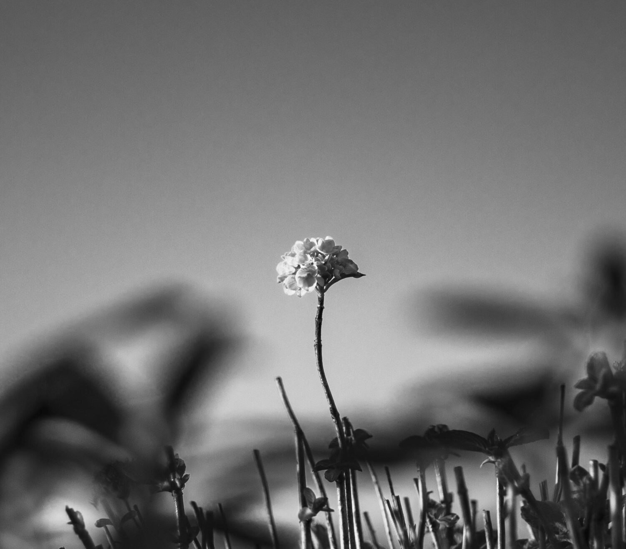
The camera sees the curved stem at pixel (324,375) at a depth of 81 cm.
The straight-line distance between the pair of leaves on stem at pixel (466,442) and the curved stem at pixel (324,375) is 12 cm.
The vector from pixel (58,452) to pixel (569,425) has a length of 41 cm.
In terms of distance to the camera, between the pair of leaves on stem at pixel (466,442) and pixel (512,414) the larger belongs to the pair of leaves on stem at pixel (466,442).
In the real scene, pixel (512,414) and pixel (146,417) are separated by 22 cm, point to point.
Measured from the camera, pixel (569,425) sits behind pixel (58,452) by 23 cm.
